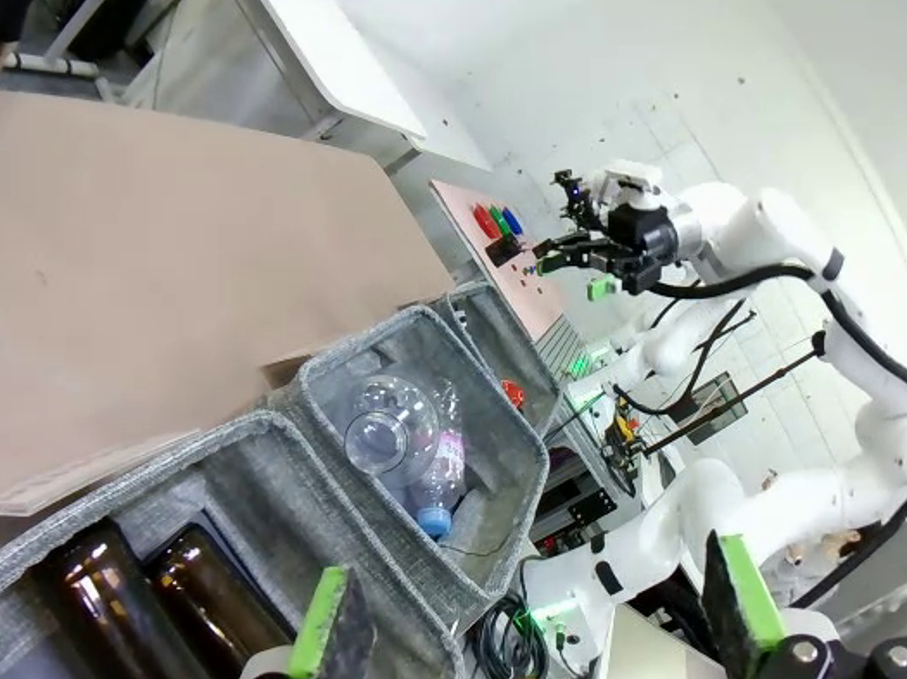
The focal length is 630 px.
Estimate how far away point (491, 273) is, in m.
1.93
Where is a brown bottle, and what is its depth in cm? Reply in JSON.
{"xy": [102, 598], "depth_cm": 23.0}
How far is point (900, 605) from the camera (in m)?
2.88
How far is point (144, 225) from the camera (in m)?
0.45
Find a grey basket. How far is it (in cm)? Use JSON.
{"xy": [501, 443], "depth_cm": 69.3}
